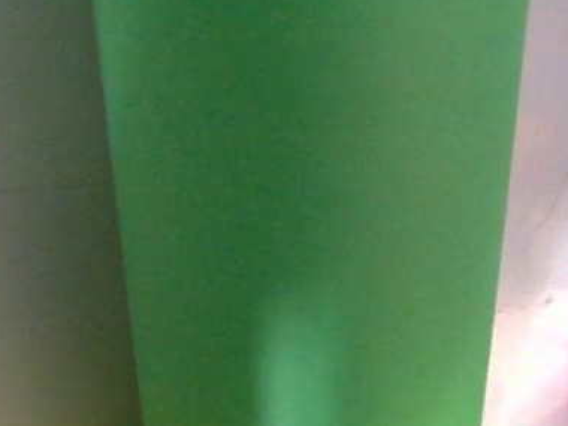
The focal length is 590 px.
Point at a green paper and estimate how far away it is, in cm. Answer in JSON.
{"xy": [311, 281], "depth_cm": 5.9}
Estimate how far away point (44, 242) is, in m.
0.070
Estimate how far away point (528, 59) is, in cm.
14.0
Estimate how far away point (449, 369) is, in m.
0.072
